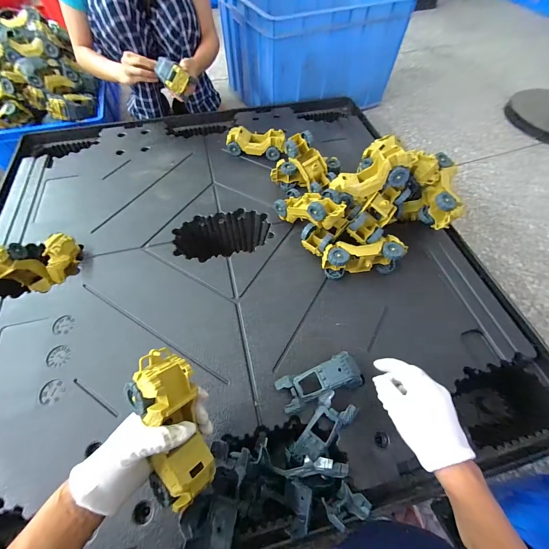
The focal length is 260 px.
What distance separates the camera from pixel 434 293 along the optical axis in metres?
0.535

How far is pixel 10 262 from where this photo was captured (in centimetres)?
55.2

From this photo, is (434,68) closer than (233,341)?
No

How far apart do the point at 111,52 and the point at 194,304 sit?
0.803 m

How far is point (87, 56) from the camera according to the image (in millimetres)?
728

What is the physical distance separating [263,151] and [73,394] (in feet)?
2.256

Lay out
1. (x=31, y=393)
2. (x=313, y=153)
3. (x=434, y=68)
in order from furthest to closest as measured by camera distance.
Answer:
(x=434, y=68) > (x=313, y=153) > (x=31, y=393)

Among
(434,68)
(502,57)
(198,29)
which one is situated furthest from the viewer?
(502,57)

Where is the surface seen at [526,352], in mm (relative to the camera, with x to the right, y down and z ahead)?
(453, 141, 468)

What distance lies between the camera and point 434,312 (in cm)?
51.9

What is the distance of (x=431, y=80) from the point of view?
1.276m

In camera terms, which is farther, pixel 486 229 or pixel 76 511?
pixel 486 229

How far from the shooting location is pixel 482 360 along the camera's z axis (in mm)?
471

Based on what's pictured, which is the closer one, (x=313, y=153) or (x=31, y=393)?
(x=31, y=393)

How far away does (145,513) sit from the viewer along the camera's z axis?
1.192ft

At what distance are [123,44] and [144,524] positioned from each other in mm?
1076

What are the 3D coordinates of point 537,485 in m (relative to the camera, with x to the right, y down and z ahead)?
(0.443, 0.356, 0.437)

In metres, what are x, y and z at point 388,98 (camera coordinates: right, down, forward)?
(0.505, -0.776, 1.164)

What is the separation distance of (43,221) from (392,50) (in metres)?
1.260

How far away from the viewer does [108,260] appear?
0.571m

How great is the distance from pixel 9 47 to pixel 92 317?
3.149 feet

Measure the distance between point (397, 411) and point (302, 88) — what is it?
3.401 ft

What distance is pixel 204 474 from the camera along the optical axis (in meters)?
0.298
